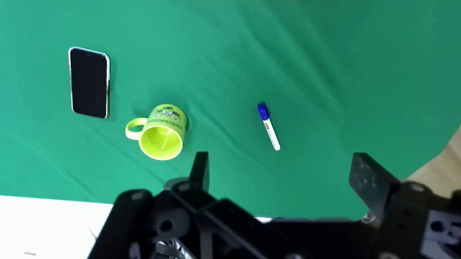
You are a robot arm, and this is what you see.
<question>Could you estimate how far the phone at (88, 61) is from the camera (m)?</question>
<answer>0.526</answer>
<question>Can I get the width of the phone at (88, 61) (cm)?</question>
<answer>7.7</answer>
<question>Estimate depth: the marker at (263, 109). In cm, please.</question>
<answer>59.3</answer>
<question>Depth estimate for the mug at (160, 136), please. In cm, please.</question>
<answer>61.1</answer>
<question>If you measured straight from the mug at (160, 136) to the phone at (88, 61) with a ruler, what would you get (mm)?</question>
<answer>210</answer>
